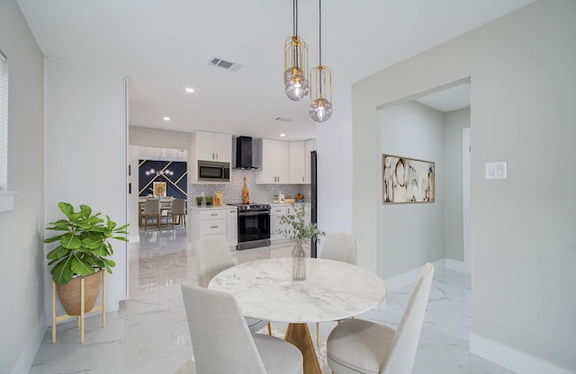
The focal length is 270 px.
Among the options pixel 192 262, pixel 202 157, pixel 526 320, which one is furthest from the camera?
pixel 202 157

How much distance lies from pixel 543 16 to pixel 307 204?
18.0 ft

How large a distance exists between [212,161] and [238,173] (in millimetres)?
848

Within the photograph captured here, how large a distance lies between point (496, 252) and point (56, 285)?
3.56 m

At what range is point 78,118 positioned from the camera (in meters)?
2.68

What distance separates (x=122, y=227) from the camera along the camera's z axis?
2.57m

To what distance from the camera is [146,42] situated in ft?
7.51

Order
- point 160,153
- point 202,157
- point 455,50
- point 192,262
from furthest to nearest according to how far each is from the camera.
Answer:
point 160,153 → point 202,157 → point 192,262 → point 455,50

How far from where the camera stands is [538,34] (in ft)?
5.92

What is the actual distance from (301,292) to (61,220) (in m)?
2.19

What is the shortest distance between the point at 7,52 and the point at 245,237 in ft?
15.0

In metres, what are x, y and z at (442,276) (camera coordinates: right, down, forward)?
(2.22, 1.29, 3.90)

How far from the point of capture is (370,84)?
9.67 ft

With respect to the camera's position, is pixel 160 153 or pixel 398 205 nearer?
pixel 398 205

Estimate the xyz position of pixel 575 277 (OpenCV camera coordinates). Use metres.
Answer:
(1.77, 0.56, 1.67)

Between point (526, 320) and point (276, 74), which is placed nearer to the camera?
point (526, 320)

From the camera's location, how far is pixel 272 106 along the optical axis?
4.05 metres

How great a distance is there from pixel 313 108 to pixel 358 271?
122cm

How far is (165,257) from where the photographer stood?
503 cm

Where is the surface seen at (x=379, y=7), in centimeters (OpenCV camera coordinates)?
(62, -121, 183)

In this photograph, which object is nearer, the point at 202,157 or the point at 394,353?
the point at 394,353

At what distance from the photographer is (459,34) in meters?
2.17

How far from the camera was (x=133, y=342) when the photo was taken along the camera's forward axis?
2.23m
